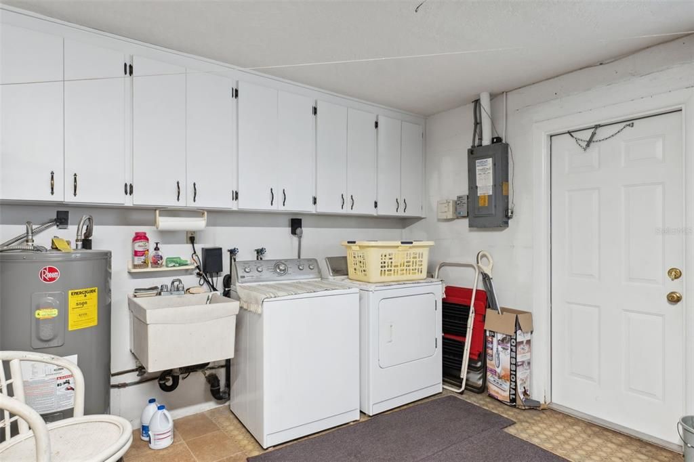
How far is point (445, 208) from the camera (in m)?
3.602
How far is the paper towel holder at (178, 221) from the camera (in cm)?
255.7
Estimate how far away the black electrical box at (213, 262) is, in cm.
279.1
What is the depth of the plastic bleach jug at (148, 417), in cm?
242.0
